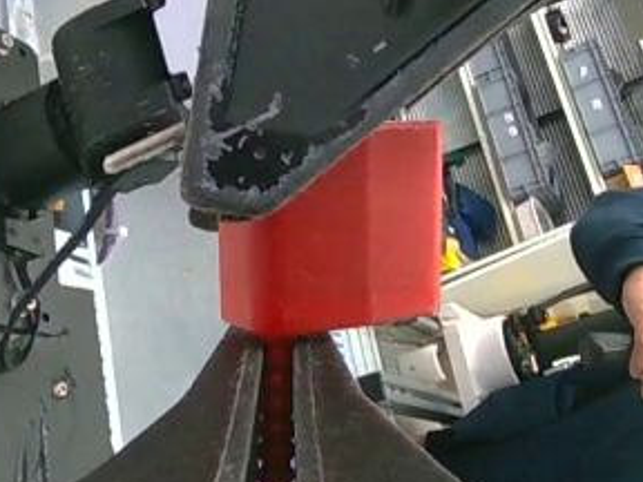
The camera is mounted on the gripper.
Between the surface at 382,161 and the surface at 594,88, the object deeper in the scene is the surface at 594,88.
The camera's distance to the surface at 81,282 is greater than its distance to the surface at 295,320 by four hundred fifteen millimetres.
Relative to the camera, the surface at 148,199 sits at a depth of six hundred forty-four millimetres.
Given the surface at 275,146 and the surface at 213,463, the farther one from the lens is the surface at 275,146.
